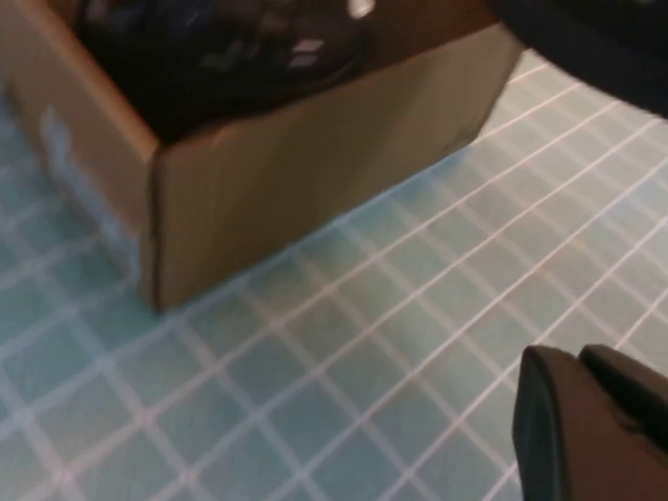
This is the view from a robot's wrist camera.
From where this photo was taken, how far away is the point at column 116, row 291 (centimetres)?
roughly 39.5 centimeters
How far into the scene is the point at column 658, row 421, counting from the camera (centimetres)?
roughly 8.4 centimeters
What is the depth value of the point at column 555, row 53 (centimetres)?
roughly 29.5 centimeters
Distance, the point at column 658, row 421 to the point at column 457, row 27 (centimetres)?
roughly 47.5 centimeters
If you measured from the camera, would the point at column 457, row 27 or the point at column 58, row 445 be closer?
the point at column 58, row 445
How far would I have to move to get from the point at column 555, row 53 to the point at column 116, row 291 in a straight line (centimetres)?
roughly 28.3 centimeters
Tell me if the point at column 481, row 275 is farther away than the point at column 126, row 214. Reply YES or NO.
YES
